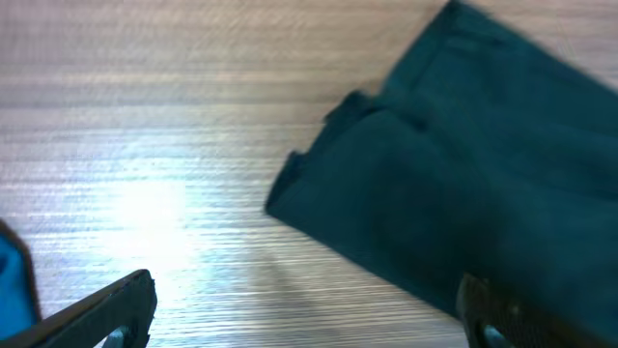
Input: Could you tell me how far to the left or right the cloth at (451, 182) is from the fingers? No need to be exact.
Output: right 85mm
Input: Looking down the gripper's axis, how far ahead of the tips is the cloth at (451, 182)? No need to be exact.
Output: 94mm
